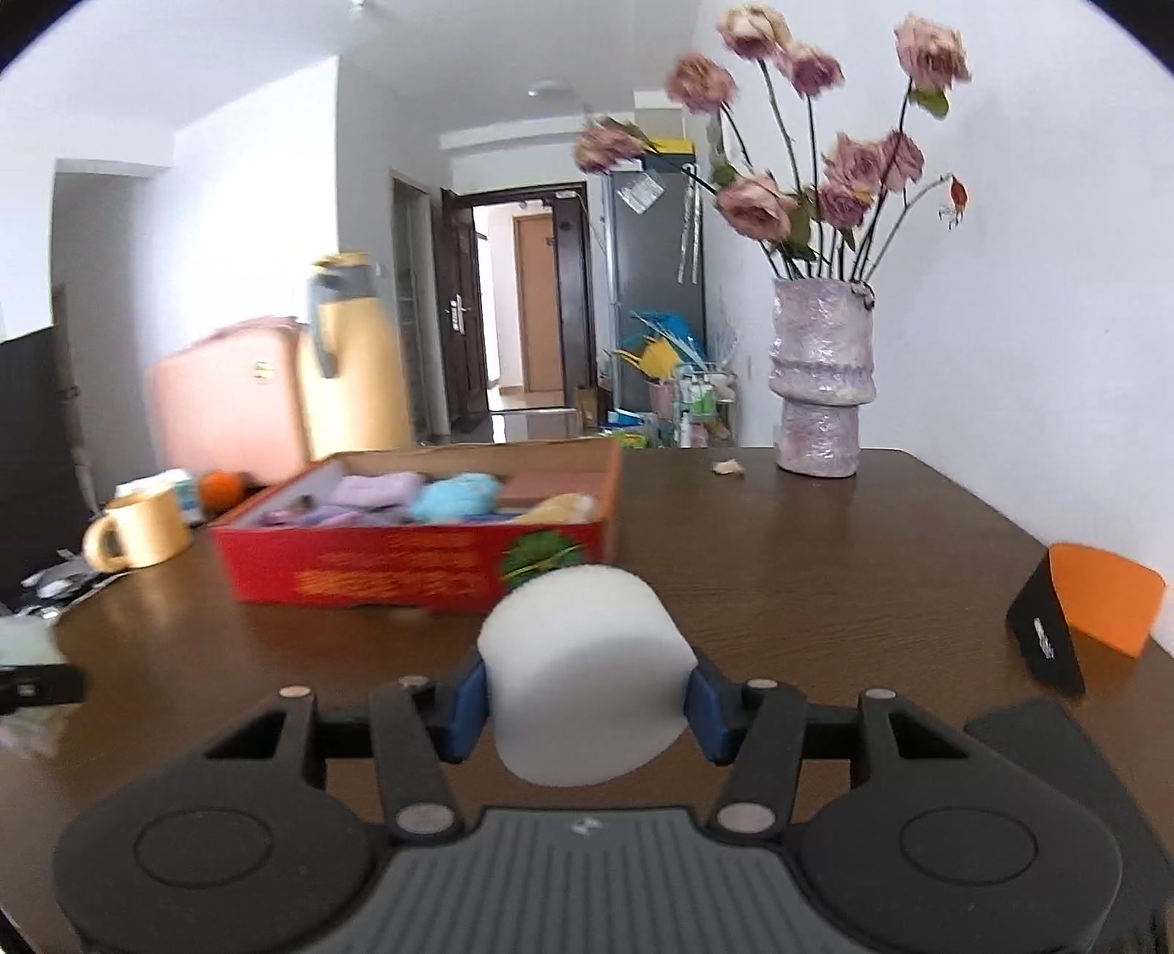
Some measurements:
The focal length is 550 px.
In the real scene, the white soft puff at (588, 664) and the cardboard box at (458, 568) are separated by 27 centimeters, point to point.
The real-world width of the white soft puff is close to 5 centimeters.
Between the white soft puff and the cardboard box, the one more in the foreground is the white soft puff.
